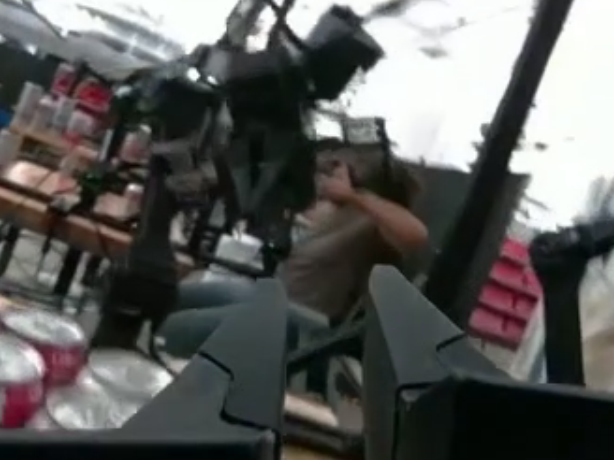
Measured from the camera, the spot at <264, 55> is 0.45 m away.
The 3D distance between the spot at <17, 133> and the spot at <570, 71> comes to 3.78 m.
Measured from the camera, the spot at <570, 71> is 4.42 m away.
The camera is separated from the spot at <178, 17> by 5.17 m.
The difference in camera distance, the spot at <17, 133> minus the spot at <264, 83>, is 1.62 m.
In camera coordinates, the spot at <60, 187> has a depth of 1.96 m.
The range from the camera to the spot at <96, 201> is 1.86 m.
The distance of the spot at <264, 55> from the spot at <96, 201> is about 1.55 m.
